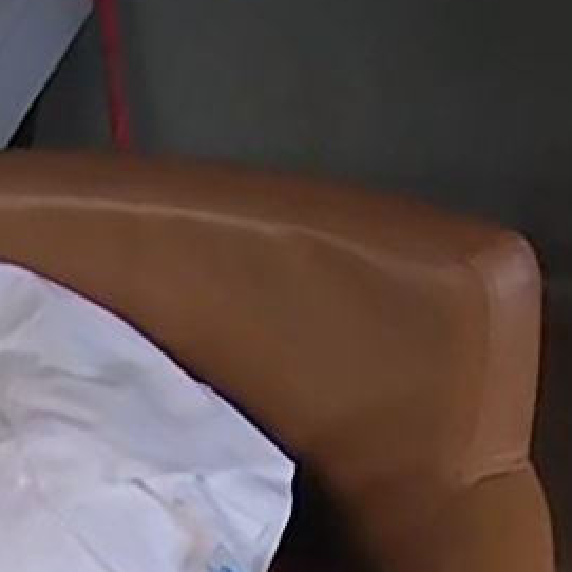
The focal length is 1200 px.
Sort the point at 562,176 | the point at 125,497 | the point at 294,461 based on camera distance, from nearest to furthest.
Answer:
1. the point at 125,497
2. the point at 294,461
3. the point at 562,176

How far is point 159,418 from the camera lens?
3.128ft

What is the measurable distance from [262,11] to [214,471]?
1.11 meters

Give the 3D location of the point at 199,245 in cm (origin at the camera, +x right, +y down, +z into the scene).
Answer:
(-7.2, -3.3, 98.8)

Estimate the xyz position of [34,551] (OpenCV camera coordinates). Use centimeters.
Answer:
(-18.8, 19.9, 87.8)

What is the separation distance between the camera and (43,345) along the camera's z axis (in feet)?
3.26

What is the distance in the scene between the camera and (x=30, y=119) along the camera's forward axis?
69.73 inches

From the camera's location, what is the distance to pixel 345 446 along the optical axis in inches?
39.26

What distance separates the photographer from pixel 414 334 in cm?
94.2

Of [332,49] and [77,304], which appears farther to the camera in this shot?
[332,49]

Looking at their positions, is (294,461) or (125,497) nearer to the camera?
(125,497)

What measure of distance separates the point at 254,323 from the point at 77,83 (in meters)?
0.95

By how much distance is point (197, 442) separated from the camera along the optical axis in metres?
0.95

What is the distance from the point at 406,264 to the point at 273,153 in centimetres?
118.9

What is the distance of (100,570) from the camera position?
88.5 centimetres

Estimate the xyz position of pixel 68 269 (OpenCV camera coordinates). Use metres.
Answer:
(-0.188, -0.015, 1.025)

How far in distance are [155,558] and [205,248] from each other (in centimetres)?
25.6

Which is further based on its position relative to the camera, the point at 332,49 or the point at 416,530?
the point at 332,49

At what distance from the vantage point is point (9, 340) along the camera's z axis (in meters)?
1.01

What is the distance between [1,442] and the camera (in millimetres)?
925

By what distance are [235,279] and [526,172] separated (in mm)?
999

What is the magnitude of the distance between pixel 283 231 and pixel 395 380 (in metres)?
0.15

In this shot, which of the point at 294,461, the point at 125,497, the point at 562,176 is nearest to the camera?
the point at 125,497
